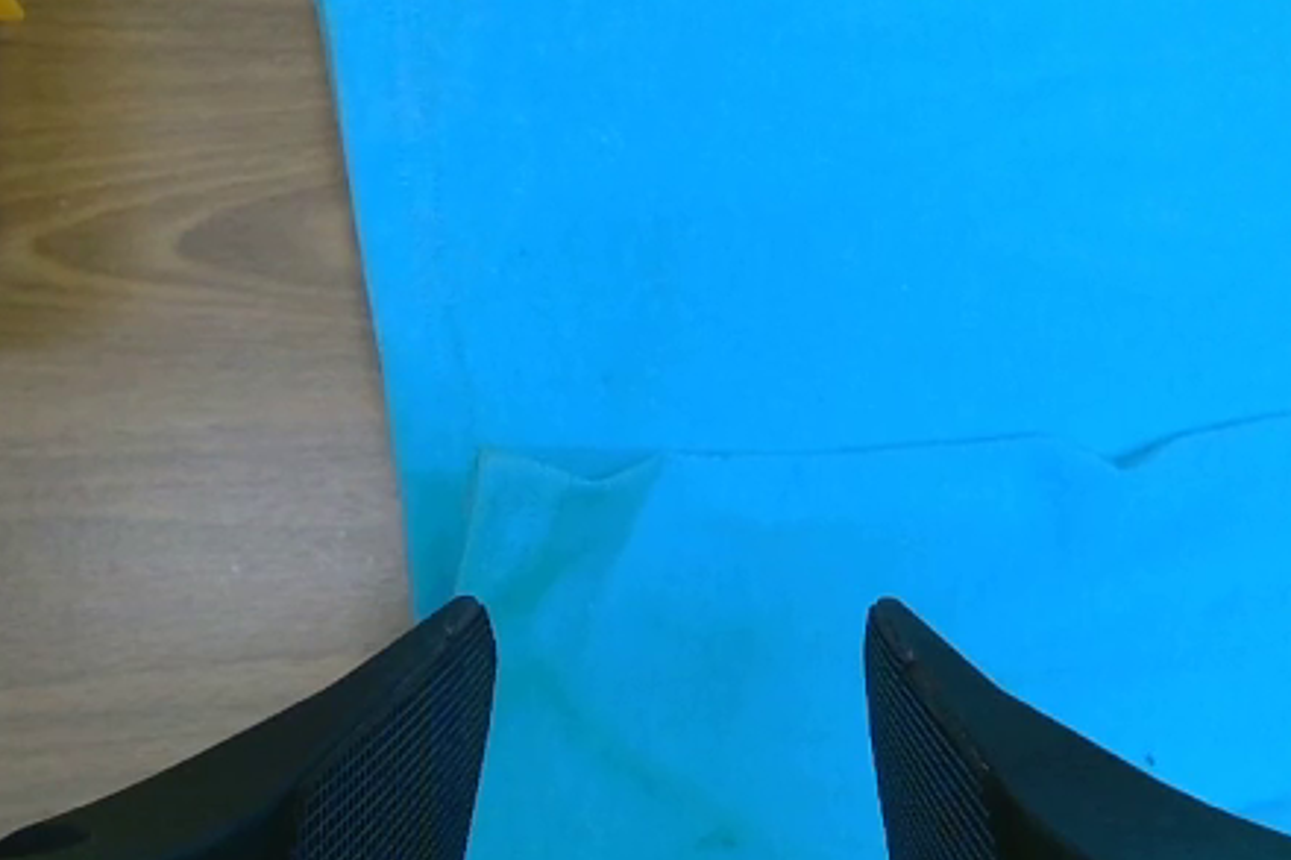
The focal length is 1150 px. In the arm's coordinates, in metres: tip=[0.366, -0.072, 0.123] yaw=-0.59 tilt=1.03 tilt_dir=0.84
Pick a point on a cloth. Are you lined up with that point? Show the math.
Cloth: at (814, 121)
Spot straight below the gripper: (585, 631)
Offset right in the image ≈ 0.053 m
Offset up in the image ≈ 0.121 m
Image right, in the arm's axes = (cos(yaw), sin(yaw)) = (cos(-0.59), sin(-0.59)) = (0.831, -0.556)
Image up, in the arm's axes = (-sin(yaw), cos(yaw)) = (0.556, 0.831)
Move = offset right × image right + offset up × image up = 0.053 × (0.831, -0.556) + 0.121 × (0.556, 0.831) = (0.111, 0.071) m
Goal = tip + move = (0.366, -0.072) + (0.111, 0.071) = (0.477, -0.001) m
Length of the move = √(0.111² + 0.071²) = 0.132 m
Lined up (within 0.02 m)? 0.132 ≥ 0.02, so no
